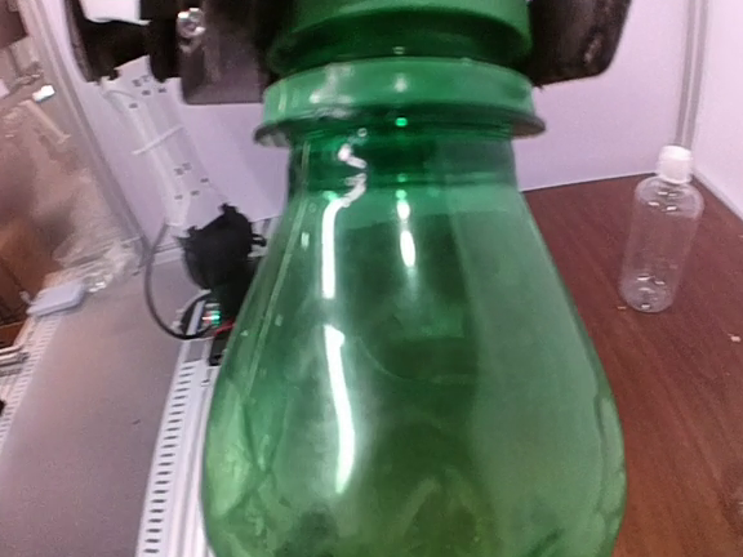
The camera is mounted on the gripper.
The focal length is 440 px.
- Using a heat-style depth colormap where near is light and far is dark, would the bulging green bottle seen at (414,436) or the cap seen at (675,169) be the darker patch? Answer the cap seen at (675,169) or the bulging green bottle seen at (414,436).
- The cap
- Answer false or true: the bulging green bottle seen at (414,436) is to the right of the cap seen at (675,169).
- False
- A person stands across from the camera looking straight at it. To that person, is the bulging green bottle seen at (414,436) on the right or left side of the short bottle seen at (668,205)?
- Right
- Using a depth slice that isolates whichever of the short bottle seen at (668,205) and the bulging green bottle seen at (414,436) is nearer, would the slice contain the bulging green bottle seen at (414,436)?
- Yes
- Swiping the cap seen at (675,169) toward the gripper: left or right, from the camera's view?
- Left
